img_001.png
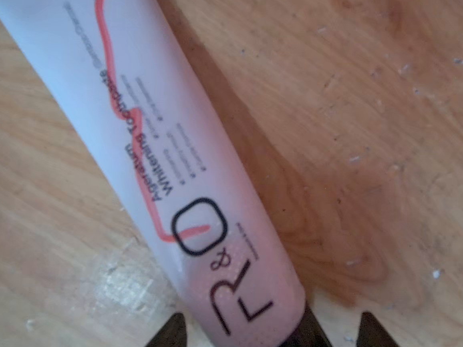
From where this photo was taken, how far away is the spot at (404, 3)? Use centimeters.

9.0

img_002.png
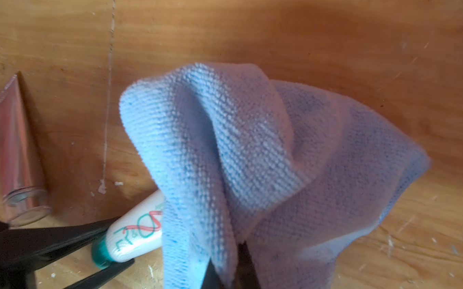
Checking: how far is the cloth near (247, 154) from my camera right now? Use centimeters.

7.6

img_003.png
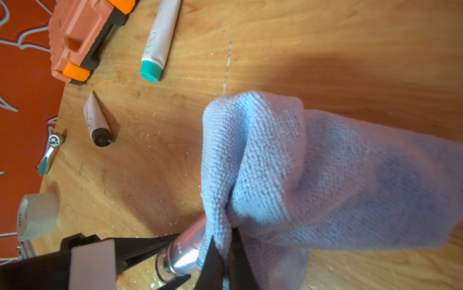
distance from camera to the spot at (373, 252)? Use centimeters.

12.0

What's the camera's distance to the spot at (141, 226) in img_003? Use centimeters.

24.3

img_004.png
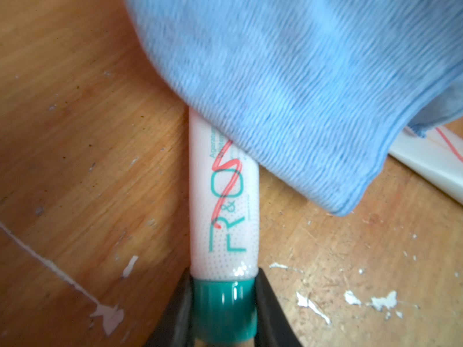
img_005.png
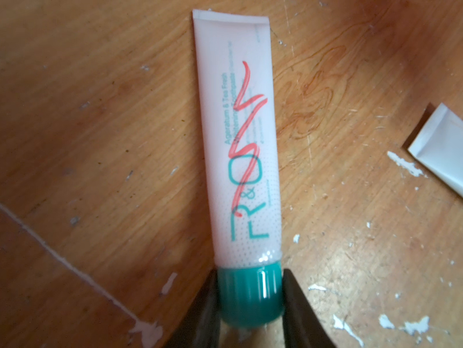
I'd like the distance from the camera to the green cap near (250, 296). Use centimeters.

7.8

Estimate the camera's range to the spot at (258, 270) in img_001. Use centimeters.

7.5

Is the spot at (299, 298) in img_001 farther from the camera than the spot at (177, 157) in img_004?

Nope

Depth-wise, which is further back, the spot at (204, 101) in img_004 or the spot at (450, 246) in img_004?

spot at (450, 246) in img_004

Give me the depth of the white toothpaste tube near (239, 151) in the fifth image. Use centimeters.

9.2

